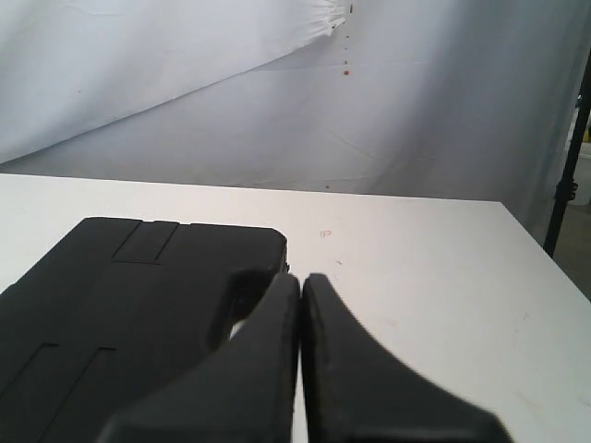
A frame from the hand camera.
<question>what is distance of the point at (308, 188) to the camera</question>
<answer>104.4 cm</answer>
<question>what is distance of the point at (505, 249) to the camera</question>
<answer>59.9 cm</answer>
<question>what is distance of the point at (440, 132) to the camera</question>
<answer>99.5 cm</answer>
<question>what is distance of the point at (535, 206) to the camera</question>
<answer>110.3 cm</answer>
